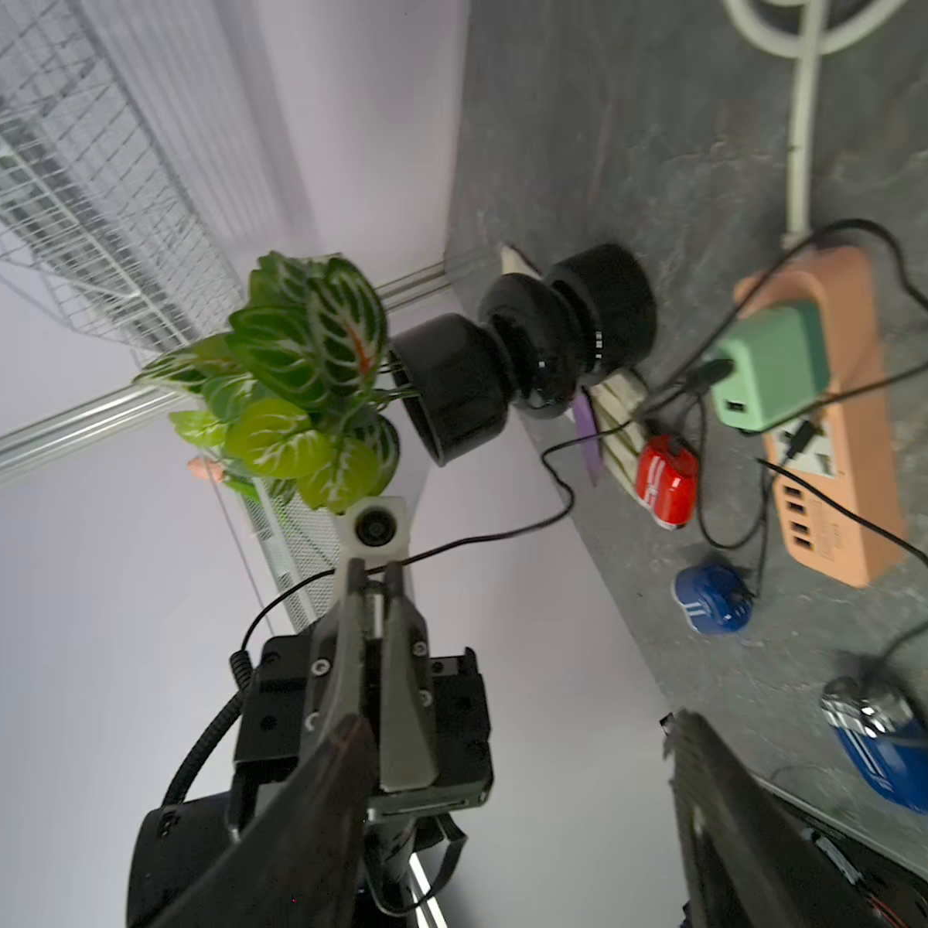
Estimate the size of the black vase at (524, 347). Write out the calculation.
Actual size ≈ 17.7 cm
Opposite edges: (418, 393), (651, 294)
Size in the image = √((651 - 418)² + (393 - 294)²) = 253 px
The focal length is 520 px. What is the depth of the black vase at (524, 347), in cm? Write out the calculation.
Depth = focal length × actual size / size in the image = 520 × 17.7 / 253 = 36.4 cm
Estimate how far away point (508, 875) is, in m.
0.68
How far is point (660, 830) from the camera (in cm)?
73.2
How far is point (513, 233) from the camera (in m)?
0.53
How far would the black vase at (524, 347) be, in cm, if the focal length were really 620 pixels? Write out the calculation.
Depth = focal length × actual size / size in the image = 620 × 17.7 / 253 = 43.4 cm
